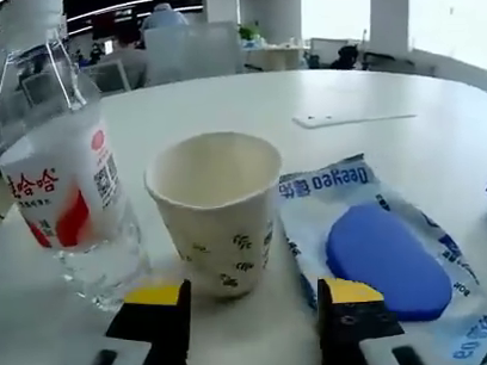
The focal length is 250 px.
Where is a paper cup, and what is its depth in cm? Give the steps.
Position in the image: (213, 183)
Opposite edges: (199, 278), (217, 132)
Size in pixels = √((217 − 199)² + (278 − 132)²) = 147 px
True size ≈ 8.4 cm
Depth = focal length × true size / size in pixels = 250 × 8.4 / 147 = 14.3 cm
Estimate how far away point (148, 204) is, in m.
0.228
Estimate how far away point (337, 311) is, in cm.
7.0
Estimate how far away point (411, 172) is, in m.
0.254
